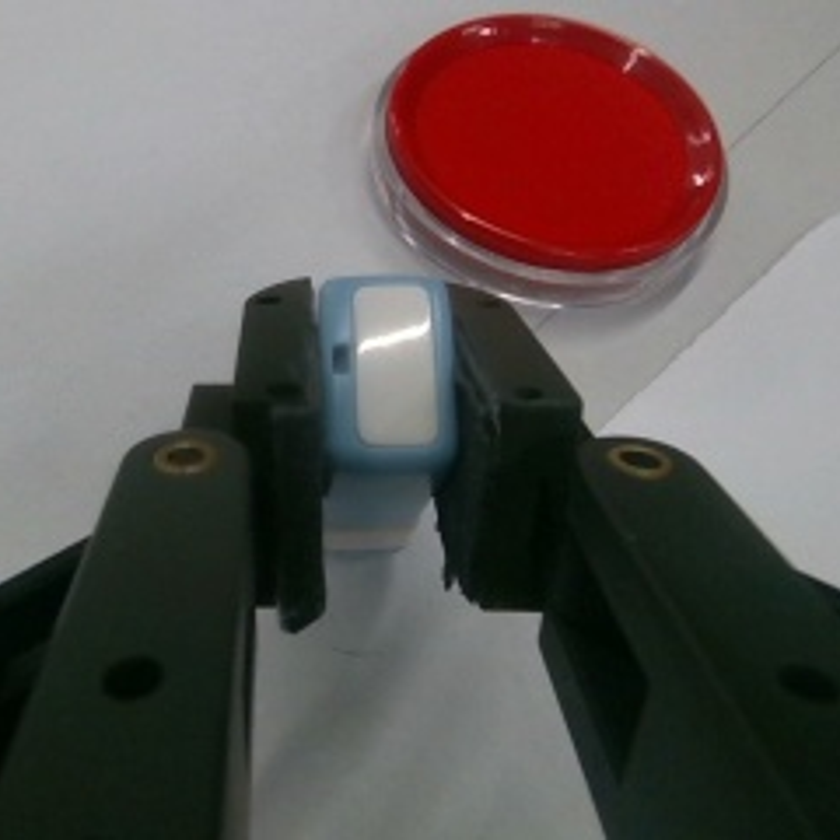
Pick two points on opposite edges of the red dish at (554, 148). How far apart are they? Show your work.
Actual size ≈ 7.2 cm
Opposite edges: (403, 68), (698, 216)
Apparent size = √((698 - 403)² + (216 - 68)²) = 330 px
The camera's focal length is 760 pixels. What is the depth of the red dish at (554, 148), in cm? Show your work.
Distance = focal length × actual size / apparent size = 760 × 7.2 / 330 = 16.6 cm
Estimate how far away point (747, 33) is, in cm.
21.0
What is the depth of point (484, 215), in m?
0.155
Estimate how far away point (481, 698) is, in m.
0.127
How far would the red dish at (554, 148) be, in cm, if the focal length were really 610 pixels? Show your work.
Distance = focal length × actual size / apparent size = 610 × 7.2 / 330 = 13.3 cm
